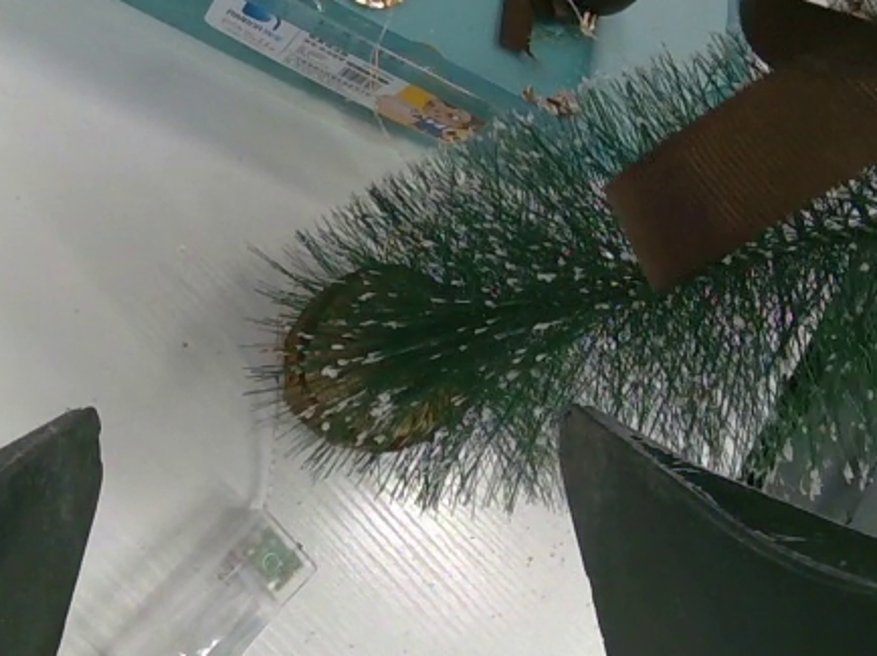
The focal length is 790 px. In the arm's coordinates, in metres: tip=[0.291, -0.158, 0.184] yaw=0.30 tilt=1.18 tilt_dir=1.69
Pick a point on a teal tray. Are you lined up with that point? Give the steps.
Teal tray: pixel (419, 63)
Spot straight below the gripper: (162, 487)
Gap right in the image ≈ 0.075 m
Gap up in the image ≈ 0.154 m
Image right, in the arm's axes = (cos(yaw), sin(yaw)) = (cos(0.30), sin(0.30)) = (0.955, 0.296)
Image up, in the arm's axes = (-sin(yaw), cos(yaw)) = (-0.296, 0.955)
Move = gap right × image right + gap up × image up = 0.075 × (0.955, 0.296) + 0.154 × (-0.296, 0.955) = (0.026, 0.169) m
New position = tip + move = (0.291, -0.158) + (0.026, 0.169) = (0.317, 0.011) m
Length of the move = √(0.026² + 0.169²) = 0.171 m
Lined up (within 0.02 m)? 0.171 ≥ 0.02, so no
